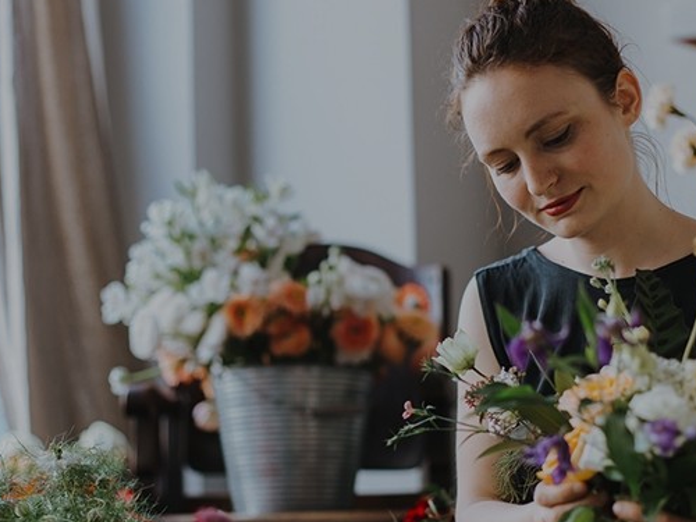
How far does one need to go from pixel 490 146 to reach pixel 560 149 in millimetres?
70

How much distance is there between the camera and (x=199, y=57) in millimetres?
4164

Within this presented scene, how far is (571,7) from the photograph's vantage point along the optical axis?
170cm

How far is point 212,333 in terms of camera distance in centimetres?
288

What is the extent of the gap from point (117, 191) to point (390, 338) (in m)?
1.44

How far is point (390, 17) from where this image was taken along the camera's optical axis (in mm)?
3914

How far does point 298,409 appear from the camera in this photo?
9.34 ft

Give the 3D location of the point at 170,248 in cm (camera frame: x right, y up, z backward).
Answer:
(-35, 2, -304)

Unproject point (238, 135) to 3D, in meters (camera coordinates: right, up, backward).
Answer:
(-0.30, 0.35, -4.29)

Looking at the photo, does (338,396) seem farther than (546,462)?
Yes

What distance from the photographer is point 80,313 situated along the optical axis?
398 cm

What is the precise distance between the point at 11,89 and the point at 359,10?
91 centimetres

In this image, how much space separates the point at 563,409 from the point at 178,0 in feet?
10.5

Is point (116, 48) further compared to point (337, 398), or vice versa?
point (116, 48)

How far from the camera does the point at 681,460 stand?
39.4 inches

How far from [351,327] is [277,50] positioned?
1522 mm

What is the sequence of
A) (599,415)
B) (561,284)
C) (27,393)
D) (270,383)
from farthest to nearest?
(27,393) → (270,383) → (561,284) → (599,415)

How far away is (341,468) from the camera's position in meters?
2.90

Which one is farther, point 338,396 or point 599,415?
point 338,396

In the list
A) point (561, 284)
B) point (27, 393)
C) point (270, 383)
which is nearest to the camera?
point (561, 284)

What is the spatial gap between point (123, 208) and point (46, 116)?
0.34m

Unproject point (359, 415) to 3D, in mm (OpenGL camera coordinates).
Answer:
(23, -293, -2914)

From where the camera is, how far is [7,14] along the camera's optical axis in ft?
12.9
